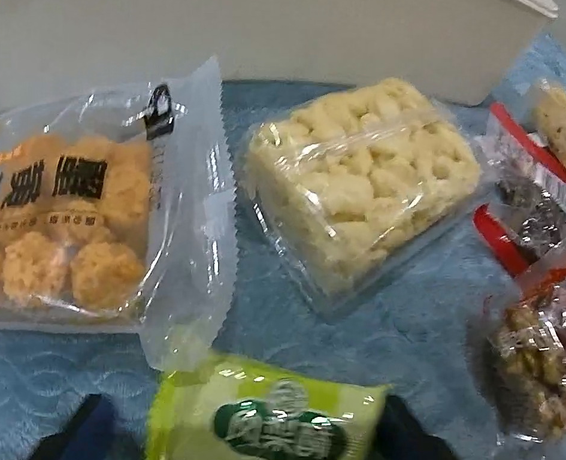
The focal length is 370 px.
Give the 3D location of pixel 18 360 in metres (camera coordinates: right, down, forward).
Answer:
(-0.096, 0.044, 0.102)

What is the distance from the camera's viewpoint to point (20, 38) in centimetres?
11.5

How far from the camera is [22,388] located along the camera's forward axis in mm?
98

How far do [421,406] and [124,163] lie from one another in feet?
0.425

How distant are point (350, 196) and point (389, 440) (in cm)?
7.6

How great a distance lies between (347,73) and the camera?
171 millimetres

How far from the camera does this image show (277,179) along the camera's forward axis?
0.118 meters

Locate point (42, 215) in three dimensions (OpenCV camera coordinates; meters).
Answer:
(-0.073, -0.008, 0.097)

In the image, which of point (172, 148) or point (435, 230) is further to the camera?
point (435, 230)

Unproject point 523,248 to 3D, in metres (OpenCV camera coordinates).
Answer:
(0.101, 0.002, 0.131)

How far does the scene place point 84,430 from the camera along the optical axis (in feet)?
0.252

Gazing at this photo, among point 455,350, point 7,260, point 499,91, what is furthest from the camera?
point 499,91

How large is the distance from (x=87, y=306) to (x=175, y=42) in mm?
118

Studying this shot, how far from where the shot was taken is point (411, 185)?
0.407ft

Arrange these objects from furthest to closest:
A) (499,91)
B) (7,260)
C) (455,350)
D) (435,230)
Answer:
(499,91) → (435,230) → (455,350) → (7,260)

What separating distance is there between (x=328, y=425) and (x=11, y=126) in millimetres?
163

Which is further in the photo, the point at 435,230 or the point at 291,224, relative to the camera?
the point at 435,230

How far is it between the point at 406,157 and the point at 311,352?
78mm

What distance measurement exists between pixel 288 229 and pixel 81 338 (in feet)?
0.266

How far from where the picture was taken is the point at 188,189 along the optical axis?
0.111 metres

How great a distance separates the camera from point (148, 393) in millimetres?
105

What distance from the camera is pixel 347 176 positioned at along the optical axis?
0.120 m

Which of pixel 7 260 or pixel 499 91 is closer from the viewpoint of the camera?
pixel 7 260
